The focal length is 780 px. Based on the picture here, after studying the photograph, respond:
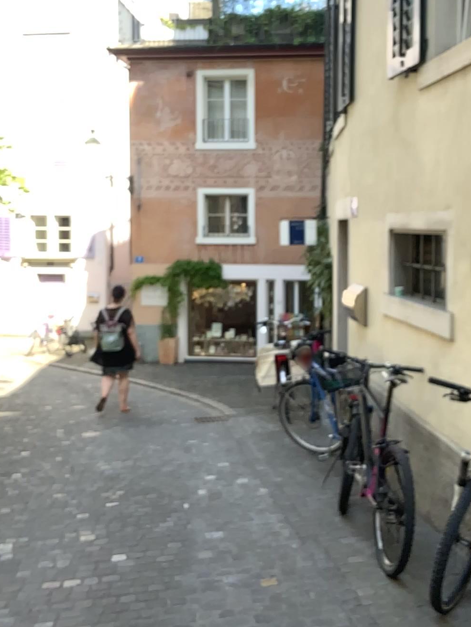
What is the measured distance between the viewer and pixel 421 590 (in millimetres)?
3792

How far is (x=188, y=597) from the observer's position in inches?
153

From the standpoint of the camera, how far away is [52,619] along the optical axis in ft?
12.3

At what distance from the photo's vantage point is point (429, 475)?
473 centimetres

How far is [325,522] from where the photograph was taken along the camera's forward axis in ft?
16.1

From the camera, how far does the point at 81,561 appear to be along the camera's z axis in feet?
14.6

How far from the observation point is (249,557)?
4365 millimetres

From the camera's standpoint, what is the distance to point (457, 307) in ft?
14.1

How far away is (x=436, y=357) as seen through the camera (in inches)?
183
